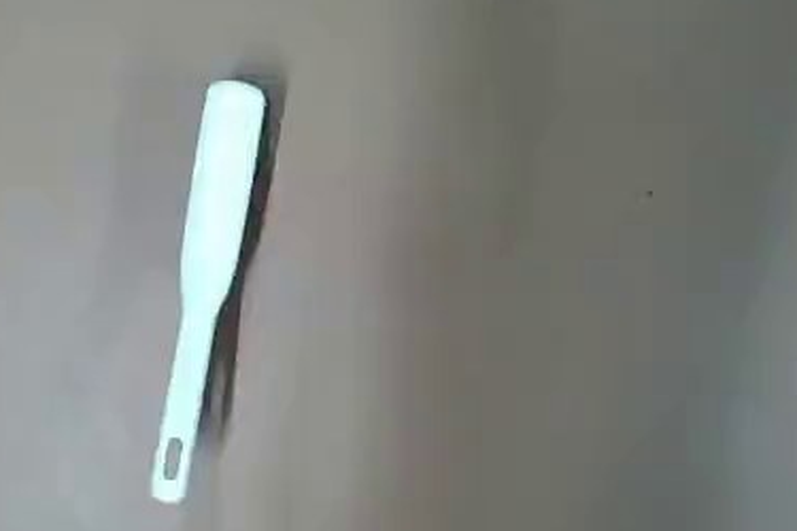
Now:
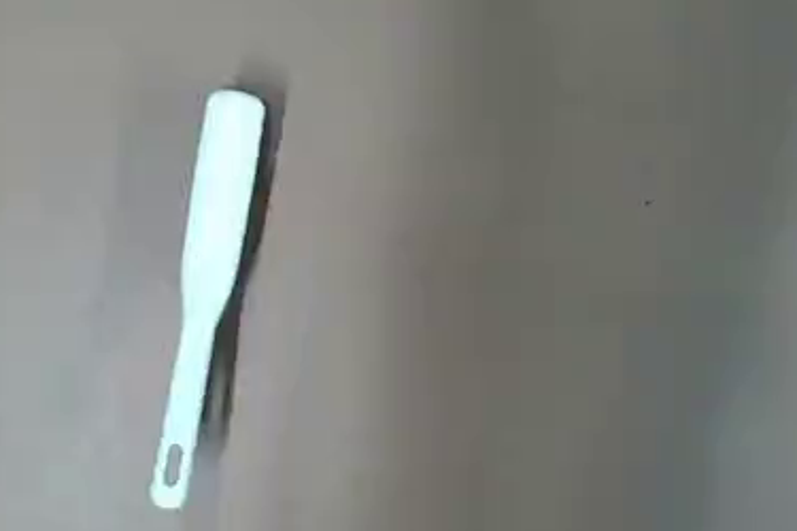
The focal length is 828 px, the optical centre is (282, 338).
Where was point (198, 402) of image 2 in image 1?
[198, 396]
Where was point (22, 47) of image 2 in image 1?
[20, 40]
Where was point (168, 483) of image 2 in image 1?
[168, 477]
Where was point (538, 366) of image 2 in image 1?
[542, 361]
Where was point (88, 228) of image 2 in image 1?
[87, 222]
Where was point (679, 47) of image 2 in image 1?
[684, 39]
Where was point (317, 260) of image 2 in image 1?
[318, 254]
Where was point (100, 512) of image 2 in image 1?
[100, 509]
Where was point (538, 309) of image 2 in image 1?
[542, 303]
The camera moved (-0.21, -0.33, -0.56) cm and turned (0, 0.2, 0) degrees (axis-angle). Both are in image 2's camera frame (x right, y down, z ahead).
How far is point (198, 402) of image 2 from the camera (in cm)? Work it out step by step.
In image 1: (198, 396)
Lens distortion: small
Corrected for the turn = (198, 396) rotated by (0, -0.2, 0) degrees = (195, 396)
Shift in y = 396 - 402 = -6 px, too small to triangulate
Estimated depth ~ 54.8 cm
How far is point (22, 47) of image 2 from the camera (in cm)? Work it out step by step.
In image 1: (20, 40)
Lens distortion: small
Corrected for the turn = (20, 40) rotated by (0, -0.2, 0) degrees = (17, 40)
Shift in y = 40 - 47 = -7 px, too small to triangulate
Estimated depth ~ 57.1 cm
